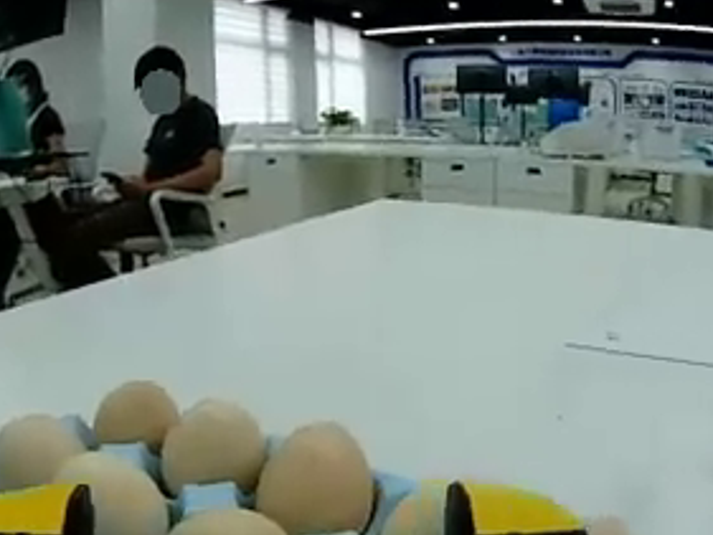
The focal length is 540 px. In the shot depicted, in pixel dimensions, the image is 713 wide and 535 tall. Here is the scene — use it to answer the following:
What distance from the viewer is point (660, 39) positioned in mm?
5100

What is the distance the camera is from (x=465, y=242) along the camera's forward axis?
28.63 inches

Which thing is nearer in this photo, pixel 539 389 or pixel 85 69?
pixel 539 389

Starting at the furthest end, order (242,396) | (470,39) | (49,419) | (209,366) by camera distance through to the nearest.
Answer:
(470,39) > (209,366) > (242,396) > (49,419)

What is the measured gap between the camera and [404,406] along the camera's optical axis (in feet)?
0.998

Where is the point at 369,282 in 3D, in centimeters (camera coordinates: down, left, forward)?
(1.6, -1.3, 54.8)

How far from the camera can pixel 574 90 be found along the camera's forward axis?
16.656 ft

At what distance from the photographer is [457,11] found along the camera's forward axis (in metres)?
5.861

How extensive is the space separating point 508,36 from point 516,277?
6240mm

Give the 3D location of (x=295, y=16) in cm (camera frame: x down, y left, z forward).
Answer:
(-298.7, 65.0, 585.9)

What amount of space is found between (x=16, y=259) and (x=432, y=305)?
6.680 feet

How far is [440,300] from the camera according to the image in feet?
1.608

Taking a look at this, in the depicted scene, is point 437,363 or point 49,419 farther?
point 437,363

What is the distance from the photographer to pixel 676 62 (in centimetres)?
508.1

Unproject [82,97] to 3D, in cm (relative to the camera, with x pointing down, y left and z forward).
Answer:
(-166.9, 263.9, 455.1)

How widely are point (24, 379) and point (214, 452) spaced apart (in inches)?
8.63

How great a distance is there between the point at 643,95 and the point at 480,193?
408.7 cm

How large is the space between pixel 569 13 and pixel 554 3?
0.712 feet

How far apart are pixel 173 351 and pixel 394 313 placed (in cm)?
18.8

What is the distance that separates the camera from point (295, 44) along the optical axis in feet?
19.443

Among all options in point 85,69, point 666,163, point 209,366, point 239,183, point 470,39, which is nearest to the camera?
point 209,366

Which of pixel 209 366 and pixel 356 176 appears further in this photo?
pixel 356 176

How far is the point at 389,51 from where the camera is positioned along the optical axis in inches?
241.57
